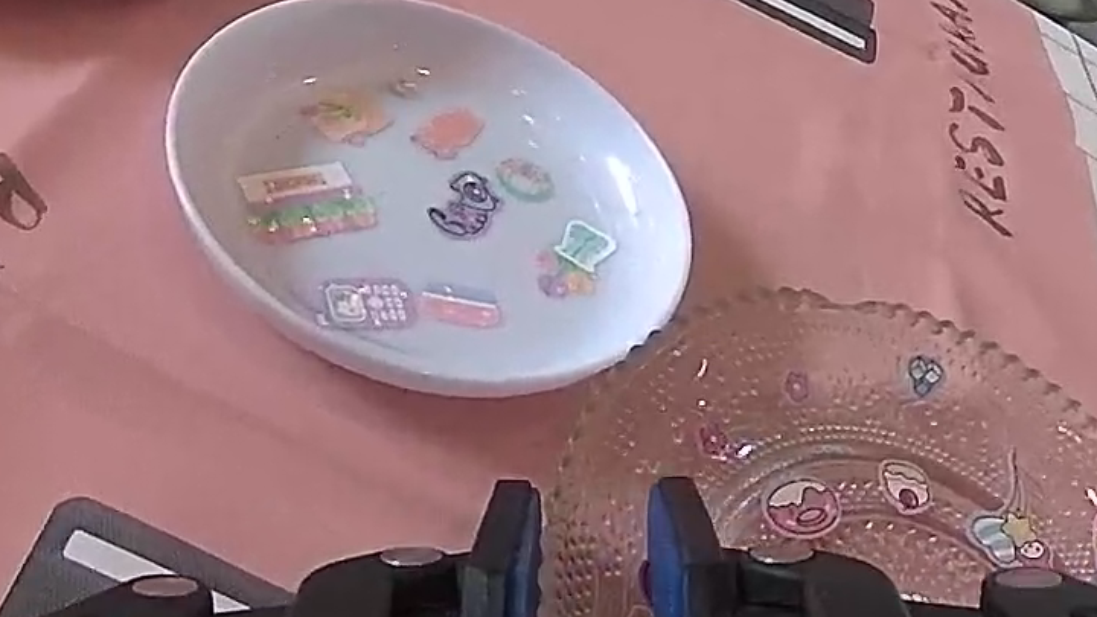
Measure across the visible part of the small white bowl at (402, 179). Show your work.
Real size ~ 9.5 cm
Opposite edges: (171, 96), (679, 299)
Size in pixels = sqrt((679 - 171)**2 + (299 - 96)**2) = 547 px
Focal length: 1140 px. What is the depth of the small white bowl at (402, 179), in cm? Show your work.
Depth = focal length * real size / size in pixels = 1140 * 9.5 / 547 = 19.8 cm
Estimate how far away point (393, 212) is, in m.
0.201
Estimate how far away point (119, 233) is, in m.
0.176
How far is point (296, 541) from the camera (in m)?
0.152
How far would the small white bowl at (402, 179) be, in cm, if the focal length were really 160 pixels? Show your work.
Depth = focal length * real size / size in pixels = 160 * 9.5 / 547 = 2.8 cm
